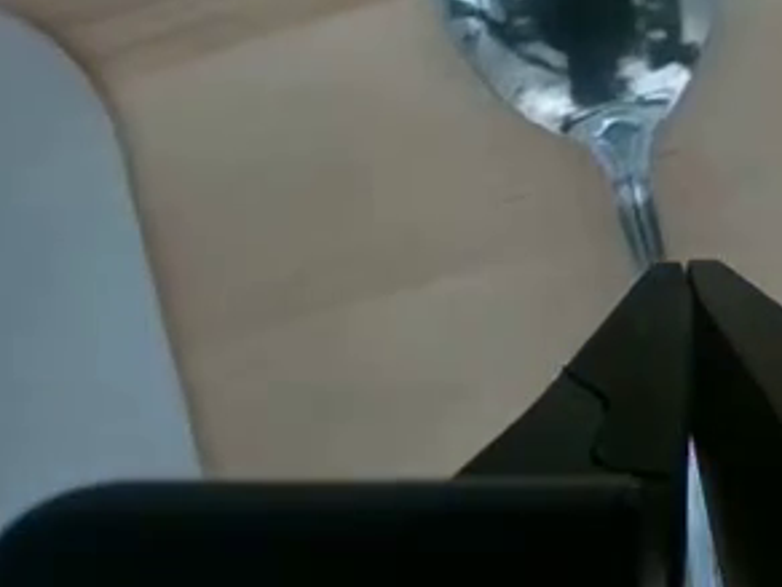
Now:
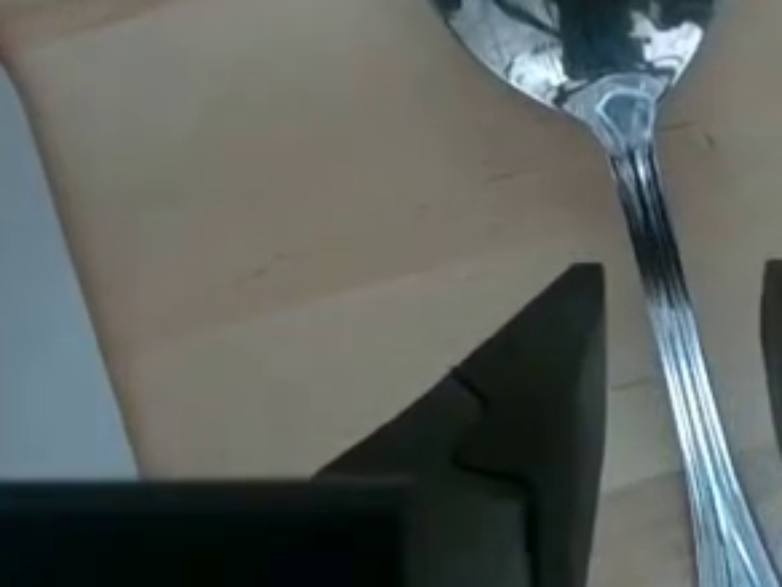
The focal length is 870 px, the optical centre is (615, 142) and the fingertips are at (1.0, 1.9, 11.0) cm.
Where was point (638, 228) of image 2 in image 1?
[635, 238]
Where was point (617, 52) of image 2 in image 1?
[614, 88]
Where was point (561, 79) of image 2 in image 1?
[566, 110]
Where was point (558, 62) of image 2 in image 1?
[564, 96]
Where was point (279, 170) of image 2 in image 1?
[328, 189]
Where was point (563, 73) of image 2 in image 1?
[569, 105]
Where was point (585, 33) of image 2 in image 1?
[587, 72]
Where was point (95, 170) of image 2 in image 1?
[172, 187]
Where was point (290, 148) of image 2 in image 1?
[337, 170]
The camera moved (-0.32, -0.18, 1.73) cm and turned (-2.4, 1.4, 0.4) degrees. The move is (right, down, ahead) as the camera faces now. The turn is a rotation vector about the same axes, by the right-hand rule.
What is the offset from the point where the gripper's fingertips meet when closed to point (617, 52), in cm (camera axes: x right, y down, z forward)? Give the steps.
Same point in image 1: (614, 88)
Lens distortion: small
With the camera's turn undone = (614, 88) rotated by (2.4, -1.4, -0.4) degrees = (592, 51)
Disparity in x = 592 - 617 = -25 px
Pixels from centre = 592 - 615 = -23 px
Depth = (focal length * move right - pixels from centre * move ahead) / disparity = (870 * (-0.32) - (-23) * 1.73) / (-25) = (-278.4 - (-39.79)) / (-25) = -238.61 / (-25) = 9.5 cm
Right of the camera = (x - centre x) * depth / focal length = (617 - 615) * 9.5 / 870 = 0.0 cm
Down from the camera = (y - centre y) * depth / focal length = (52 - 142) * 9.5 / 870 = -1.0 cm
Offset = (right, down, depth) - fingertips = (0.0, -1.0, 9.5) - (1.0, 1.9, 11.0) = (-1.0, -2.9, -1.5) cm
Is that point where the fingertips would close? no
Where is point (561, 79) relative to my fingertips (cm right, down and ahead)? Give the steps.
Same point in image 1: (566, 110)
Lens distortion: small
With the camera's turn undone = (566, 110) rotated by (2.4, -1.4, -0.4) degrees = (544, 74)
Disparity in x = 544 - 561 = -17 px
Pixels from centre = 544 - 615 = -71 px
Depth = (focal length * move right - pixels from centre * move ahead) / disparity = (870 * (-0.32) - (-71) * 1.73) / (-17) = (-278.4 - (-122.83)) / (-17) = -155.57 / (-17) = 9.2 cm
Right of the camera = (x - centre x) * depth / focal length = (561 - 615) * 9.2 / 870 = -0.6 cm
Down from the camera = (y - centre y) * depth / focal length = (79 - 142) * 9.2 / 870 = -0.7 cm
Offset = (right, down, depth) - fingertips = (-0.6, -0.7, 9.2) - (1.0, 1.9, 11.0) = (-1.6, -2.6, -1.8) cm
Is that point where the fingertips would close? no
